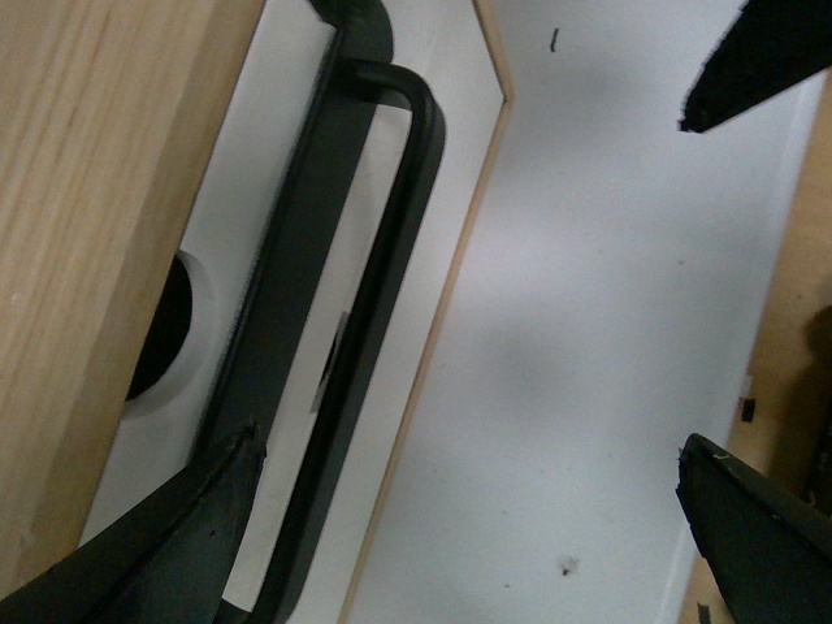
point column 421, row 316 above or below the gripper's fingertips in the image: above
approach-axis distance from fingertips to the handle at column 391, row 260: 5 centimetres
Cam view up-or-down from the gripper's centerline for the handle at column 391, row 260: up
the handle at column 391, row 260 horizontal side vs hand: left
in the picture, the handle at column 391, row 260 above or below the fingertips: above
